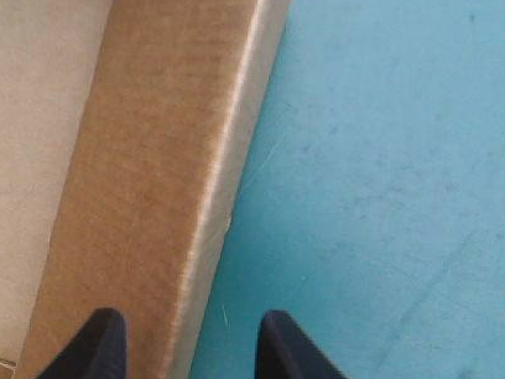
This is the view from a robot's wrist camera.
Prompt: Does the extended centerline of the gripper come within 50 millimetres of the box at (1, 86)? (yes/no)
Response: No.

Prompt: Give the depth of the box relative to the camera.
Response: 272 millimetres from the camera.

